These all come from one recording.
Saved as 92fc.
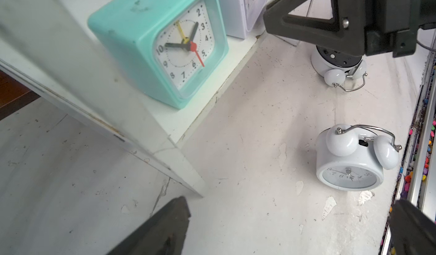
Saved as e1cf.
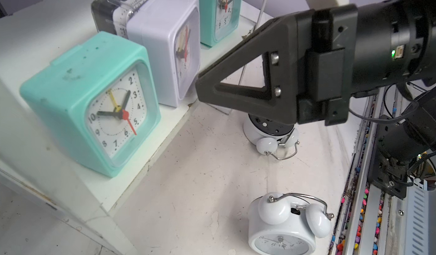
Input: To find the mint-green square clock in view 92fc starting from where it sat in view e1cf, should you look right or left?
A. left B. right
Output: B. right
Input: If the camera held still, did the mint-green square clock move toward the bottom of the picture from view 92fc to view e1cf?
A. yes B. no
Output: A. yes
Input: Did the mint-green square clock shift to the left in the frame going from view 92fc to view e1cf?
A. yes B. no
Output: A. yes
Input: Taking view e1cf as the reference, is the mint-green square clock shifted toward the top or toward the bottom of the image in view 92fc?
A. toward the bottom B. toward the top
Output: B. toward the top
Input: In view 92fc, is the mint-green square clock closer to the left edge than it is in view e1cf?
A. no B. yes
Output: A. no
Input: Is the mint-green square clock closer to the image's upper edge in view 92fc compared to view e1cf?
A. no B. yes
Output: B. yes
